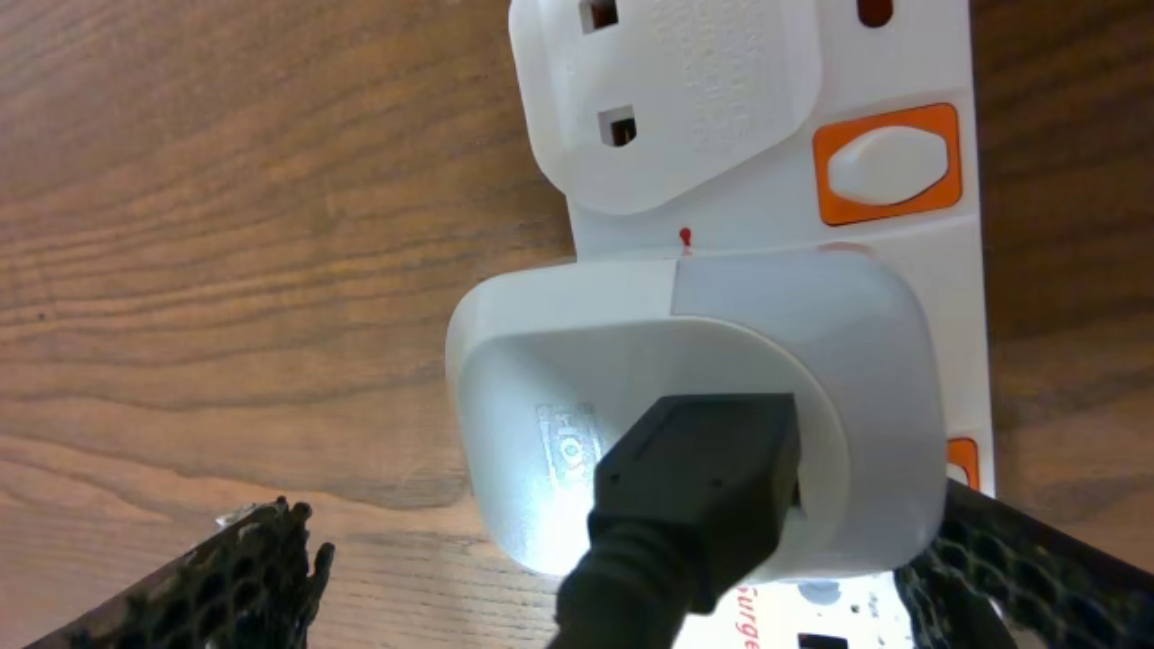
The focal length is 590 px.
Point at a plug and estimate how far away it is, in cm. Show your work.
Location: (671, 83)
Edges: (525, 107), (812, 107)
Size in the image = 812 - 525 = 287 px
Actual size ≈ 4.5 cm
Distance = focal length · actual size / size in the image = 590 · 4.5 / 287 = 9.3 cm
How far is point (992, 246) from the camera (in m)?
0.104
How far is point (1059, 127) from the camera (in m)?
0.097
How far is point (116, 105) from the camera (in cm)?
18.0
